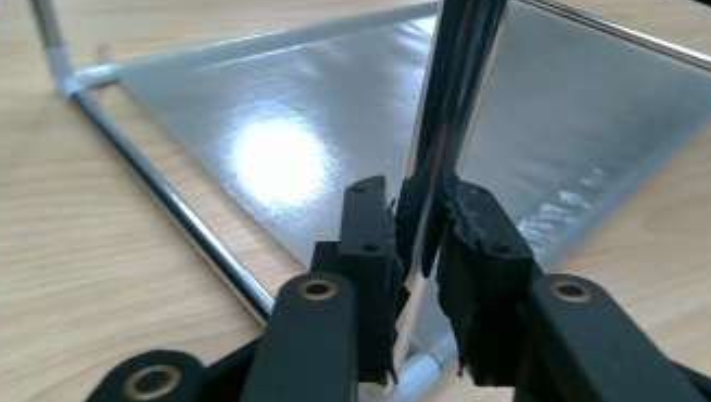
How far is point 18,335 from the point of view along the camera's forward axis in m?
0.163

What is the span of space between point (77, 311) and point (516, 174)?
0.735 ft

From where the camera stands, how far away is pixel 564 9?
516 millimetres

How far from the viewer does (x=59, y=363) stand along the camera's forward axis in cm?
15.6

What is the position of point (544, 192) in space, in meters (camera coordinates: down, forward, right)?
(-0.005, 0.259, 0.105)

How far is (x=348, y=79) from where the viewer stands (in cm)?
33.9

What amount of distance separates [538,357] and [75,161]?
240mm

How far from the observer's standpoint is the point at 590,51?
43.7 centimetres

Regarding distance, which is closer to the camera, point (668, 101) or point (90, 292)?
point (90, 292)

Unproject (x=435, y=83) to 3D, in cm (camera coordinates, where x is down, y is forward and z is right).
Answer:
(-2.1, 8.5, 1.4)

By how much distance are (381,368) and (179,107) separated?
0.247 m

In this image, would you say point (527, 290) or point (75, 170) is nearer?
point (527, 290)

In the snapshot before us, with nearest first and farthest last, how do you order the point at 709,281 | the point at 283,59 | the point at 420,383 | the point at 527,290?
1. the point at 527,290
2. the point at 420,383
3. the point at 709,281
4. the point at 283,59

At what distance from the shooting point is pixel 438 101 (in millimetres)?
86

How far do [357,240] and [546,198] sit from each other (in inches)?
7.89

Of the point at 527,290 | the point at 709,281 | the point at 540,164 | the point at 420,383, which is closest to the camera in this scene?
the point at 527,290

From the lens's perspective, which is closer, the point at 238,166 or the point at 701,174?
the point at 238,166

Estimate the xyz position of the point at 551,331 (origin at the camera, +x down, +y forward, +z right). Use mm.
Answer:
(18, 65, 28)

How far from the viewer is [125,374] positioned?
61 millimetres

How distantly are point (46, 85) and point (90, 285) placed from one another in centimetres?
17.2

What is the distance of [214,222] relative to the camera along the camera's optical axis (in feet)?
0.706

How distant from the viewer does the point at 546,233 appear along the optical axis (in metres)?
0.233

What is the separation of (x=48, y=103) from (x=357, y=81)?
19.1 cm
